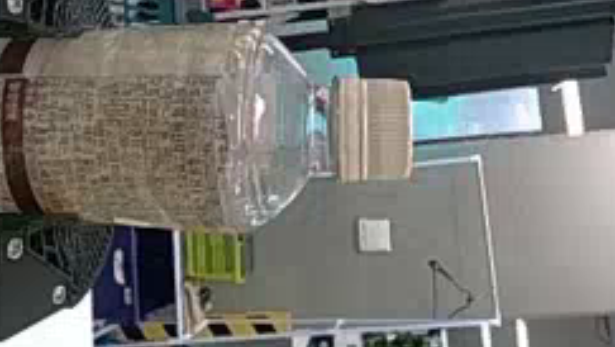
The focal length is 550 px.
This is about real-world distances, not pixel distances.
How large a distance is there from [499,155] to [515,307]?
0.594 meters

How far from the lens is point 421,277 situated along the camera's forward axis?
87.89 inches

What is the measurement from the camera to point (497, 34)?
1.499 metres

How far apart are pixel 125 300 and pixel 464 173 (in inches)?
53.16

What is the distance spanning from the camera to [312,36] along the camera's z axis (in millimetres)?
1511

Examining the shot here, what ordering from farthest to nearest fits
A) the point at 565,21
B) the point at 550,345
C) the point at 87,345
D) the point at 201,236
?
the point at 550,345, the point at 201,236, the point at 565,21, the point at 87,345

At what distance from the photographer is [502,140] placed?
222.1 centimetres

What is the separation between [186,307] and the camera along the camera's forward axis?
2.019m

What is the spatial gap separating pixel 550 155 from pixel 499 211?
30.0 centimetres

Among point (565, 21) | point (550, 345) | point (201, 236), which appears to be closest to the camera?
point (565, 21)

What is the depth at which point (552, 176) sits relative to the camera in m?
2.187

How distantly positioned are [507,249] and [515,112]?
0.673 m

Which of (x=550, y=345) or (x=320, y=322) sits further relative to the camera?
(x=550, y=345)

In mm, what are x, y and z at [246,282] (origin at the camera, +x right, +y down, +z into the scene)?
(-253, 449, 2344)

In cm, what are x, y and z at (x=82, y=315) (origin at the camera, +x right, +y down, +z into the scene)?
(-30.1, 18.8, 75.1)

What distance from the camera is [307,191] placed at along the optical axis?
2.317 meters

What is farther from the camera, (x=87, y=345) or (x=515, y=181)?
(x=515, y=181)

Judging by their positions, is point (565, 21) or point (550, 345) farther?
point (550, 345)

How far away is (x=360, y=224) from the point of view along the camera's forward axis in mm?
2276

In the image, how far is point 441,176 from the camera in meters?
2.237

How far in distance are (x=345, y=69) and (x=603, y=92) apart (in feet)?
6.599

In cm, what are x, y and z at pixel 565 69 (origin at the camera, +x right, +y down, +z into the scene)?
(73.6, -29.6, 154.4)

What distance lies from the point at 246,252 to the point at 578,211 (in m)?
1.325
